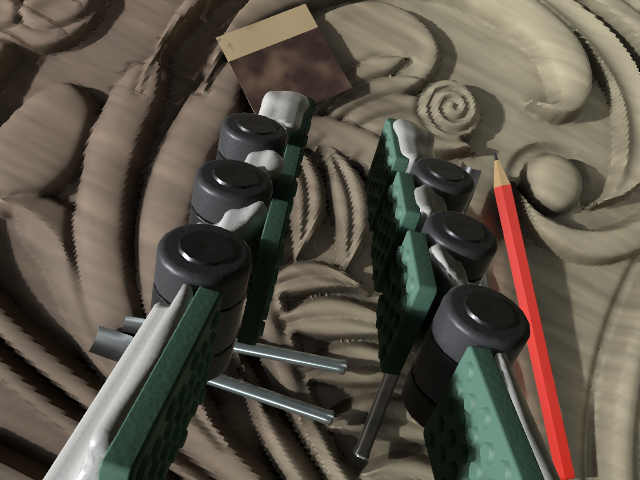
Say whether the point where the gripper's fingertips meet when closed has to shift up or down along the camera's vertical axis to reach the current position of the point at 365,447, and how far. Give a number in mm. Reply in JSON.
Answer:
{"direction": "down", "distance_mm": 108}

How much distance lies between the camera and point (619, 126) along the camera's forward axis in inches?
12.86

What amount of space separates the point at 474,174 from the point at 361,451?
0.14m

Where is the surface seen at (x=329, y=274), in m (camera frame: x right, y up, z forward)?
(0.005, -0.017, 0.287)

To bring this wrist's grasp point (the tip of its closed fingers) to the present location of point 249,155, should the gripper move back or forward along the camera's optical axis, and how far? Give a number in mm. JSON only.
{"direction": "back", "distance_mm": 22}

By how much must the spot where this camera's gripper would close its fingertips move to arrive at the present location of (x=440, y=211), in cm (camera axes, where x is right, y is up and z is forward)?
(2.0, -1.0, -2.7)

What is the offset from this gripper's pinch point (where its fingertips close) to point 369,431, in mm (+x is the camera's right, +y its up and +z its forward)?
(17, -102, 120)

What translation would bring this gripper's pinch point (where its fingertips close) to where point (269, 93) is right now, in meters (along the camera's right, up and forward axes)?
(-0.018, 0.021, 0.003)

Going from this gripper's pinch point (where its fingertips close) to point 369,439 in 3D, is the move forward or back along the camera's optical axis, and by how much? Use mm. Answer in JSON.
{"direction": "forward", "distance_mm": 119}

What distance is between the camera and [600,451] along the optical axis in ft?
0.96

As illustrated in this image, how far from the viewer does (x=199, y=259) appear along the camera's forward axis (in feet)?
0.29

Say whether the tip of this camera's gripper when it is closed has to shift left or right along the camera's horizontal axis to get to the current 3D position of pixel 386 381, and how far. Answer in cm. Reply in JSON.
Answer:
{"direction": "right", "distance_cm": 2.6}

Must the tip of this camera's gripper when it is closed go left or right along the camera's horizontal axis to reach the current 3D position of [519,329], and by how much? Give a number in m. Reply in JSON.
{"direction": "right", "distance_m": 0.027}

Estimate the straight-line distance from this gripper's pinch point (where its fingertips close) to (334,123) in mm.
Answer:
155

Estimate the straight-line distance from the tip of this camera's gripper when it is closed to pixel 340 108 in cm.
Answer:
16.1

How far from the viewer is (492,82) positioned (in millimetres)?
326

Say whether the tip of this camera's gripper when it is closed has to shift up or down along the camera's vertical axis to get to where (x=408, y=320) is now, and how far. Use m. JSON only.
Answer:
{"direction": "down", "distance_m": 0.030}

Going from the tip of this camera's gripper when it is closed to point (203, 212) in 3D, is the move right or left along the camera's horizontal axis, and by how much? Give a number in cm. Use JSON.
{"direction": "left", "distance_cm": 2.6}
